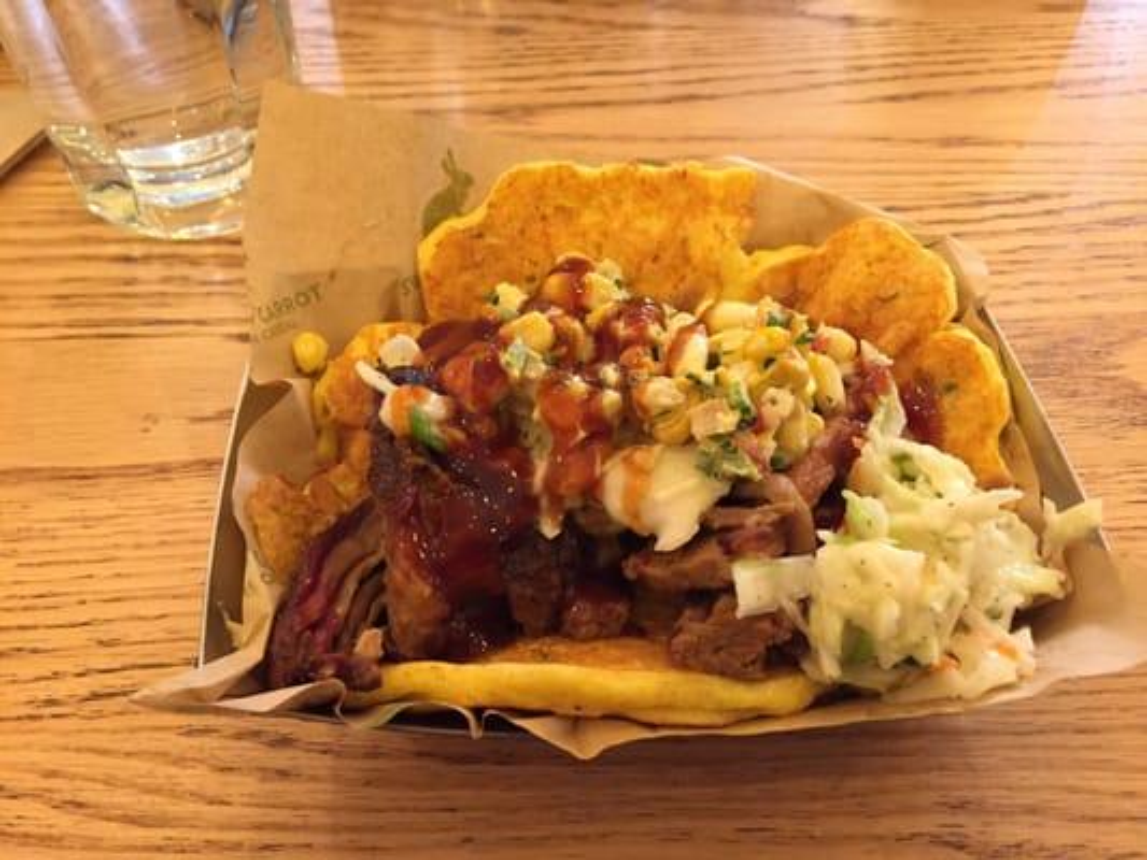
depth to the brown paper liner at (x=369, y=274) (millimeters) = 384
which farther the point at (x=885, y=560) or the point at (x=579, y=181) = point at (x=579, y=181)
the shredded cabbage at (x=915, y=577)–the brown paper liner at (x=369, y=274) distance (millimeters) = 151
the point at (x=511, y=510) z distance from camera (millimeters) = 313
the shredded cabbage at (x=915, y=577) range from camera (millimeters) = 293
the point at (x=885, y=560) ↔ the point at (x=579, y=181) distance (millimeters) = 124
